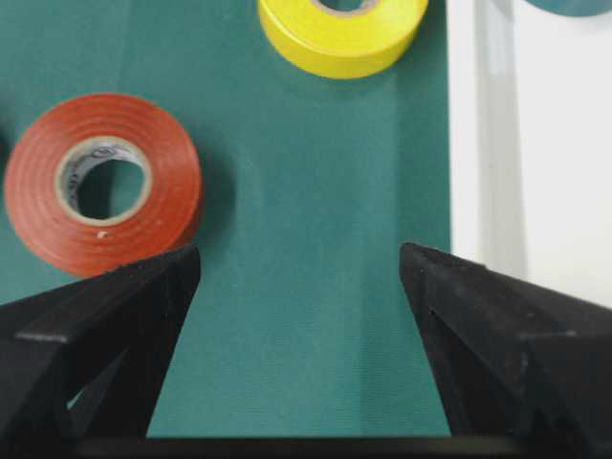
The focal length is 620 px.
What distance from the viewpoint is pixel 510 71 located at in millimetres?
276

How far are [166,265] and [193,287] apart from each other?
0.022 meters

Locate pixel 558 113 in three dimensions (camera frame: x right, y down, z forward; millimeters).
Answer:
(112, -55, 271)

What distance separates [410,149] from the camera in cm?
26.7

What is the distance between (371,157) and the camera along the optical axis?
0.266 metres

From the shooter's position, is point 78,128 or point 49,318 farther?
point 78,128

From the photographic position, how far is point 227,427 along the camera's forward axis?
0.235m

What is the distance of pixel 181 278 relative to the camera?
0.465ft

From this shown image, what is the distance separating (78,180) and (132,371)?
0.485 ft

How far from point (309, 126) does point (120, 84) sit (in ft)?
0.275

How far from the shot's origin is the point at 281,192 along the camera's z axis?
0.260 meters

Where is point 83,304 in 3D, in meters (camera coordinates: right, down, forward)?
(-0.037, 0.011, 0.104)

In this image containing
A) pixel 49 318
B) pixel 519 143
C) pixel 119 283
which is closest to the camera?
pixel 49 318

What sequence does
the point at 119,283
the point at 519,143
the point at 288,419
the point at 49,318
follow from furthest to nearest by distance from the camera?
the point at 519,143, the point at 288,419, the point at 119,283, the point at 49,318

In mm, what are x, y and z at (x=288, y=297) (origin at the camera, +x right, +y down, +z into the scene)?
(-6, 24, 249)

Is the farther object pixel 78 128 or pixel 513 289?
pixel 78 128

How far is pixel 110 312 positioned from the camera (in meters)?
0.103

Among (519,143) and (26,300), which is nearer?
(26,300)

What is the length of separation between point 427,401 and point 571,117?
0.138m

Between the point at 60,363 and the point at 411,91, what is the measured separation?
0.221 m

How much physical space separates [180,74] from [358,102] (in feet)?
0.259

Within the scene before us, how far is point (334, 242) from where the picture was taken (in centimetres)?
25.5

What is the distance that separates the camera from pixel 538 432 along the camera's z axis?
0.271ft
